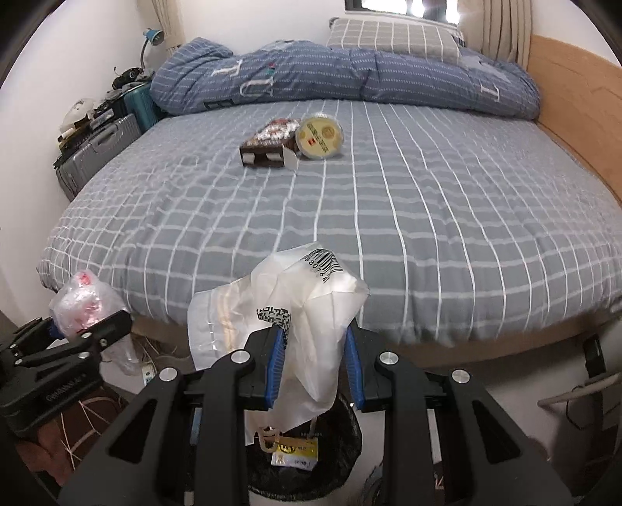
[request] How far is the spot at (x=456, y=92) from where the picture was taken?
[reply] About 670mm.
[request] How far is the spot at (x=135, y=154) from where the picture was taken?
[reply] About 626mm.
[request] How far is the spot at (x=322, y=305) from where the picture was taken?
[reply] About 108mm.
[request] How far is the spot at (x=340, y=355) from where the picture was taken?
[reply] About 101mm.
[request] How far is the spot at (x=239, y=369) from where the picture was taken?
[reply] About 68mm.
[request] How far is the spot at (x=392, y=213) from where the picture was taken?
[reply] About 298mm.
